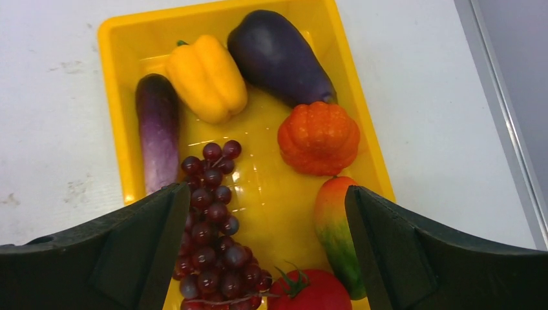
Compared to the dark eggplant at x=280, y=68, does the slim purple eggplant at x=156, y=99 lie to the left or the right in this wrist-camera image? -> left
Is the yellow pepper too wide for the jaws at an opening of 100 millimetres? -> No
